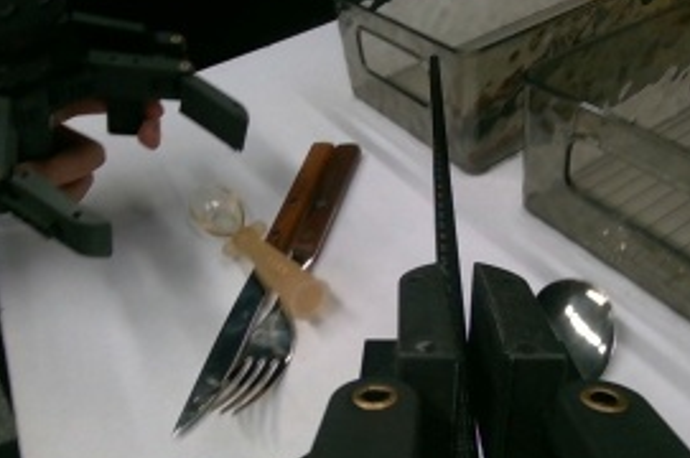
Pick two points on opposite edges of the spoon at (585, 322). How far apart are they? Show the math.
Physical size: about 3.8 cm
Edge pixels: (562, 280), (607, 362)
Size in pixels = sqrt((607 - 562)^2 + (362 - 280)^2) = 94 px
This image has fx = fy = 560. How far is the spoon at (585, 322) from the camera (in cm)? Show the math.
Depth = focal length * physical size / size in pixels = 560 * 3.8 / 94 = 22.6 cm
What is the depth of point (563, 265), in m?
0.269
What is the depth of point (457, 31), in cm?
44.6
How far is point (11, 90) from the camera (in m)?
0.237
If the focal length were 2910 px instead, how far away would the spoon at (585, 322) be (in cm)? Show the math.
Depth = focal length * physical size / size in pixels = 2910 * 3.8 / 94 = 117.6 cm
